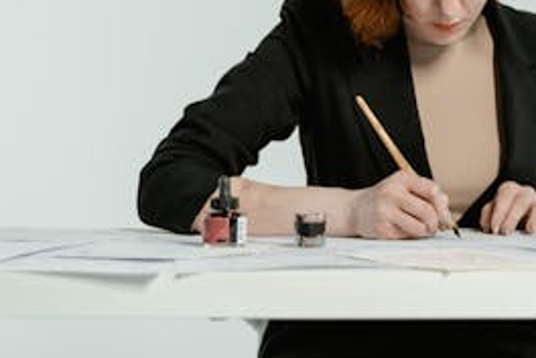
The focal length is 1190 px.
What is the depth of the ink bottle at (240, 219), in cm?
146.6
